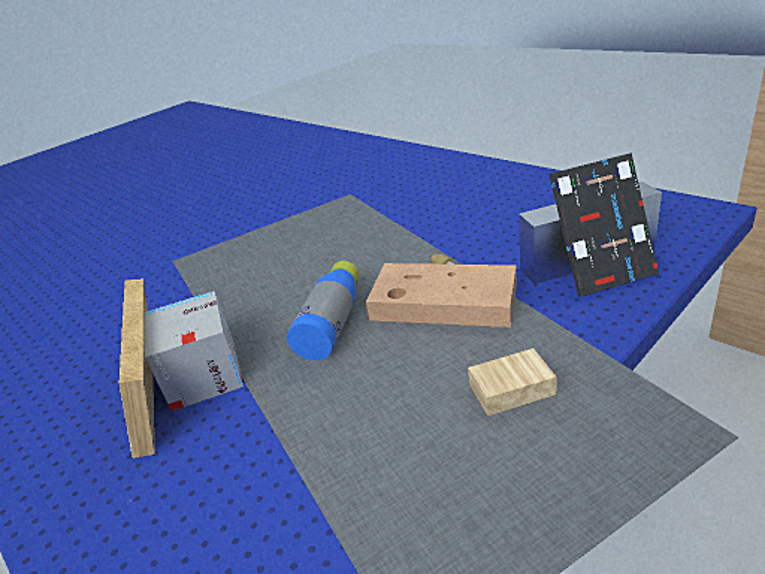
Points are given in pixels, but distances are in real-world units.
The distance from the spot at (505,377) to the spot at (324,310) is 17.3 cm.
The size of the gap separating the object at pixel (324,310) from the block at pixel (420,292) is 1.5 cm.
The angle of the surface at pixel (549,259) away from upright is 0 deg.
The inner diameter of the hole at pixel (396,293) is 1.8 cm.
